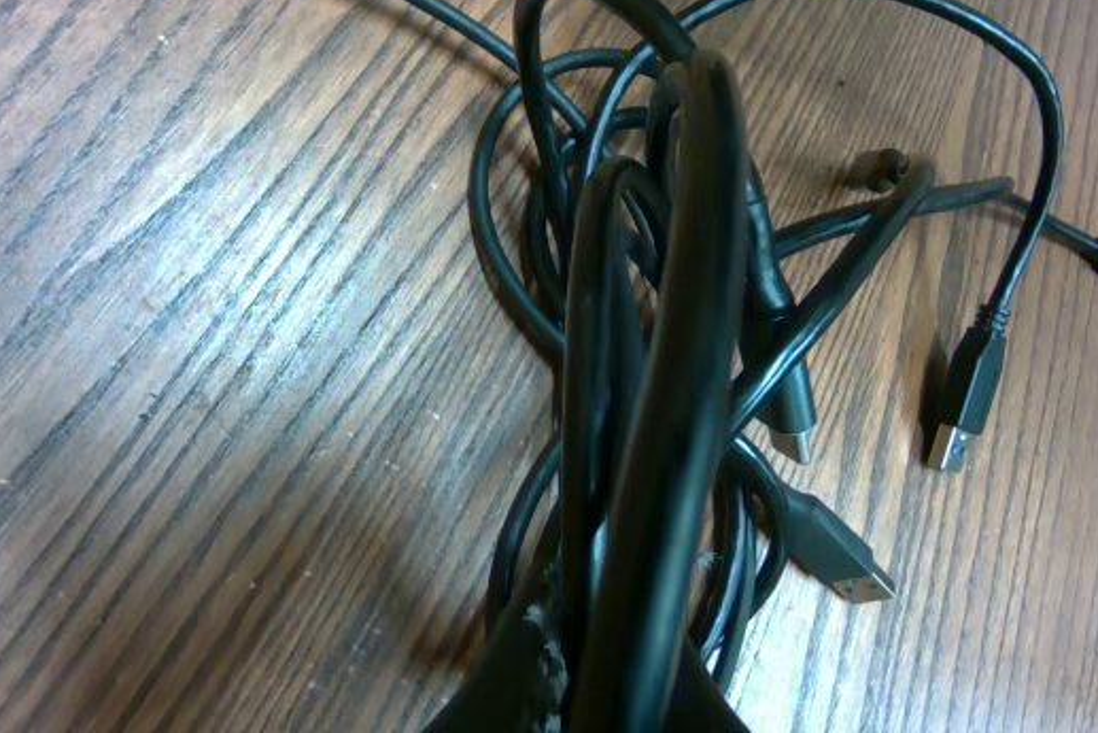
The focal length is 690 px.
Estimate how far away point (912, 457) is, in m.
0.195
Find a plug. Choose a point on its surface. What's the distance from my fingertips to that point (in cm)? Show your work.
Where the fingertips would meet: at (600, 596), depth: about 9.5 cm
Plug: at (980, 351), depth: about 19.8 cm
Ahead = object depth - fingertip depth = 19.8 - 9.5 = 10.3 cm
Right of the fingertips: about 10.9 cm
Down from the fingertips: about -3.4 cm
Total distance = sqrt(ahead^2 + right^2 + down^2) = sqrt(10.3^2 + 10.9^2 + (-3.4)^2) = 15.4 cm
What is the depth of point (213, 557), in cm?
12.2
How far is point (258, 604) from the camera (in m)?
0.124
